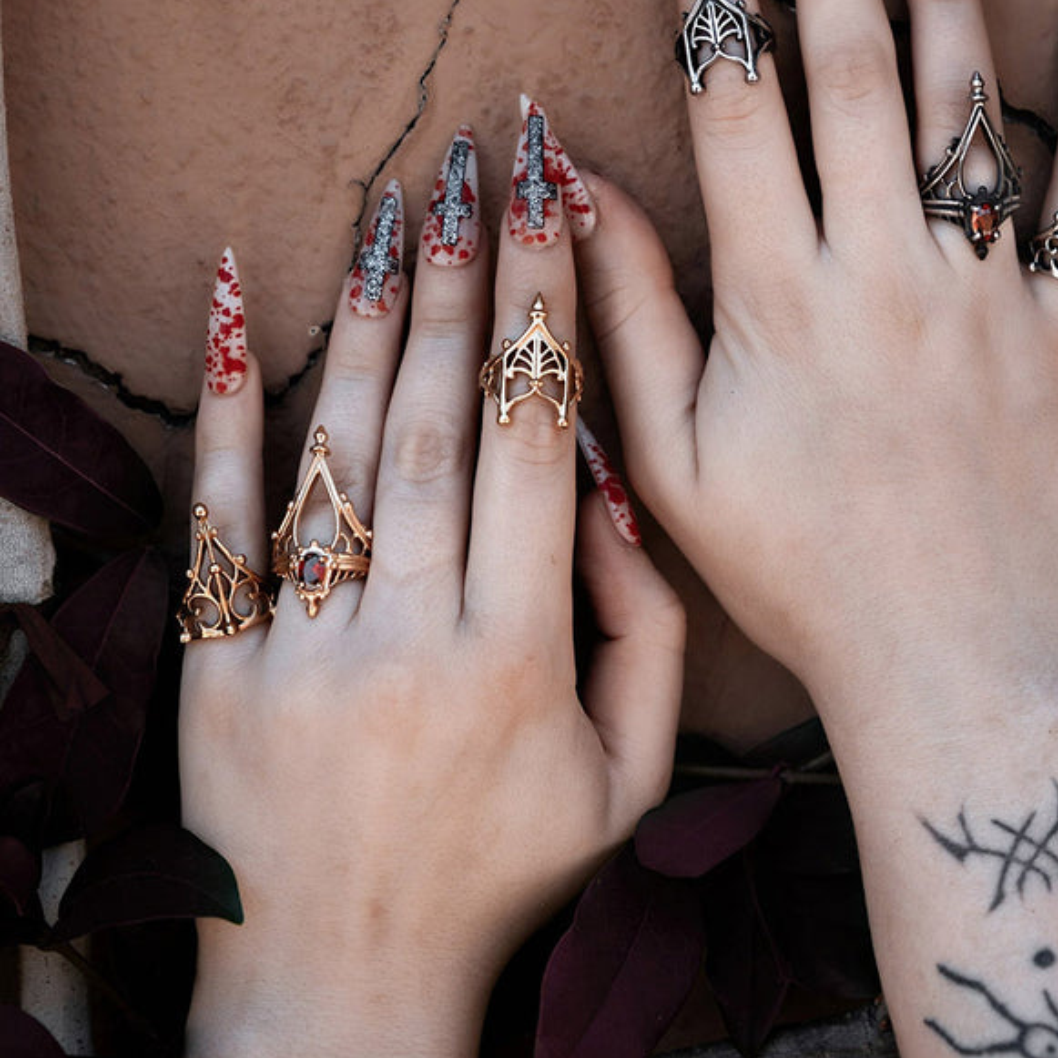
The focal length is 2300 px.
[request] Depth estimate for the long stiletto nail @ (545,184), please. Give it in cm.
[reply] approx. 40.8 cm
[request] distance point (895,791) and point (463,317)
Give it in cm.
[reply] approx. 11.2 cm
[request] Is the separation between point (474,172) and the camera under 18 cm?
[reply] no
